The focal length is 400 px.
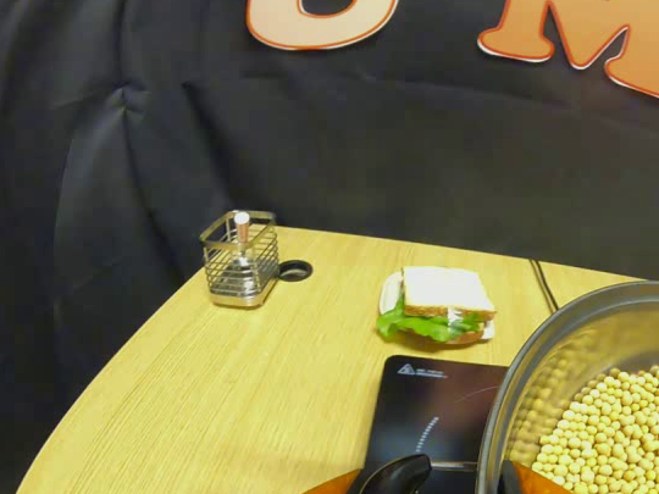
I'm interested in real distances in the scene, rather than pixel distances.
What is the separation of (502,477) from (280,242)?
611 mm

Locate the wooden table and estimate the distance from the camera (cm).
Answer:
(193,429), 31.1 cm

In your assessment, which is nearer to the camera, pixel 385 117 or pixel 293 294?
pixel 293 294

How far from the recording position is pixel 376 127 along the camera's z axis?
0.641 meters

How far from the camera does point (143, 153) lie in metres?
0.686

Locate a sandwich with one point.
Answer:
(437, 305)

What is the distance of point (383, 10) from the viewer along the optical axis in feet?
1.751

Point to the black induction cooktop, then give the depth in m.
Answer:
[425,399], 0.289 m

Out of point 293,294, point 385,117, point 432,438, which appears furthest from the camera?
point 385,117

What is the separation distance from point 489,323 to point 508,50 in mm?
473

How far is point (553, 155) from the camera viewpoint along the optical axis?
541 millimetres

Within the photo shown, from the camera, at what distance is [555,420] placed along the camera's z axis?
0.161 meters

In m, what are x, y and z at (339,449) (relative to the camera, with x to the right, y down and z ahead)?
(0.001, 0.193, 0.291)

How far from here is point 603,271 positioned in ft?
1.957

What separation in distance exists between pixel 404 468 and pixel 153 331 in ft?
1.374

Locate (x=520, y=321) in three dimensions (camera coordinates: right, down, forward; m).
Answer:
(0.249, 0.108, 0.457)

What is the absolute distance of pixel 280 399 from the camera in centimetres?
35.1

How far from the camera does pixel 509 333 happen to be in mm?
434

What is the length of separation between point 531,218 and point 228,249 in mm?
492

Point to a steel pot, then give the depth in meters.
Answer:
[620, 344], 0.175 meters

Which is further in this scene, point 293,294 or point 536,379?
point 293,294

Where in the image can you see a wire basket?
(241, 259)
